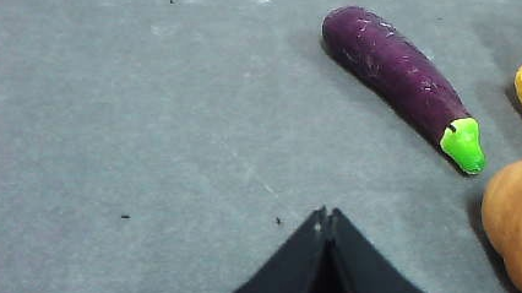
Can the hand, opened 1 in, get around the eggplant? Nope
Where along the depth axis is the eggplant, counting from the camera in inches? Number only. 13.9
